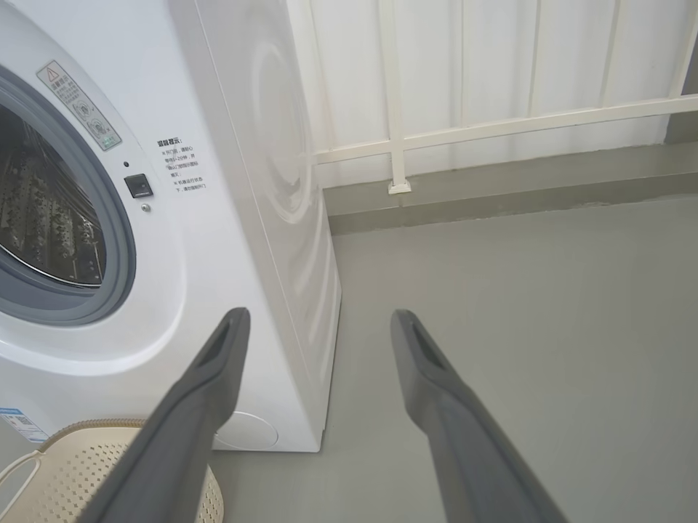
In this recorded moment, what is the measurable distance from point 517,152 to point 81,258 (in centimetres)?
134.2

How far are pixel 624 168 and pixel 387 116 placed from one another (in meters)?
0.728

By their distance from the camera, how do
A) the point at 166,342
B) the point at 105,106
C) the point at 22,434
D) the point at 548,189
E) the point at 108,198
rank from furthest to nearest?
the point at 548,189, the point at 22,434, the point at 166,342, the point at 108,198, the point at 105,106

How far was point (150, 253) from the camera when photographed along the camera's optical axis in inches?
15.05

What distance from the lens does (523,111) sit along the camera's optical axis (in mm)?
1190

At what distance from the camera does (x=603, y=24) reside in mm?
1041

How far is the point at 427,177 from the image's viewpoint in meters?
1.375

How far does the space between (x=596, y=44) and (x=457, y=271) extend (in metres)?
0.749

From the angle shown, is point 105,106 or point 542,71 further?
point 542,71

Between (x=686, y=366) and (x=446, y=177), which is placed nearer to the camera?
(x=686, y=366)

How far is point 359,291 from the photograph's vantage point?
37.40 inches

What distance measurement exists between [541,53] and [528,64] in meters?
0.042

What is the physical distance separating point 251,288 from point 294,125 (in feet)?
1.055

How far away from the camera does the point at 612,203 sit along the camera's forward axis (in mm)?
1126

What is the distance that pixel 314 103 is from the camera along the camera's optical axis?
1201 mm

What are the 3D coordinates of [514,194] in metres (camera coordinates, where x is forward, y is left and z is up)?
(1.141, -0.491, 0.199)

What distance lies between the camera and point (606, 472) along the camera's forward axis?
0.497 metres

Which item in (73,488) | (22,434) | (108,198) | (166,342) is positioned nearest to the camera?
(108,198)

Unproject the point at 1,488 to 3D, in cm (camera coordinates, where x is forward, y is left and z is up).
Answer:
(54.9, 65.1, -42.6)

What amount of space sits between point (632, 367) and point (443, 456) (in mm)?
747

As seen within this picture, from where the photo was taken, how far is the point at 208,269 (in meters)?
0.366

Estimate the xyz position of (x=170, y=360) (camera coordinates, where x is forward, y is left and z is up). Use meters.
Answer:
(0.444, 0.238, -0.132)

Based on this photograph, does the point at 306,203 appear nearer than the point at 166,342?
No
